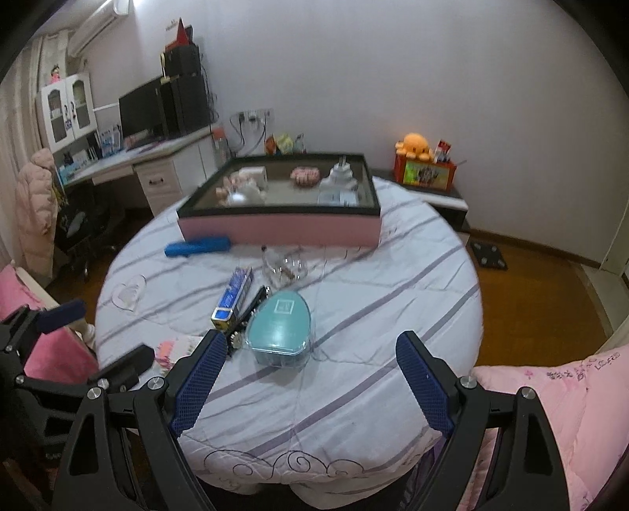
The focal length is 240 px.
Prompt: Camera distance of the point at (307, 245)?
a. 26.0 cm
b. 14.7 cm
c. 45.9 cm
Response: a

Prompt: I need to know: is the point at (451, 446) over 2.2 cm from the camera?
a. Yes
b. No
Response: a

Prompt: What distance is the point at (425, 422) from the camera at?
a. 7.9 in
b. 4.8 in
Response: b

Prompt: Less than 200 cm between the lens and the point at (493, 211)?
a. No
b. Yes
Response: b

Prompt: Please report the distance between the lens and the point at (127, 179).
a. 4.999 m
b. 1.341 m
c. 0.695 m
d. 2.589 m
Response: b

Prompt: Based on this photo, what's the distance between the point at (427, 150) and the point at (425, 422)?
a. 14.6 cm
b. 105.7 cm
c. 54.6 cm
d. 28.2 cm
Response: b

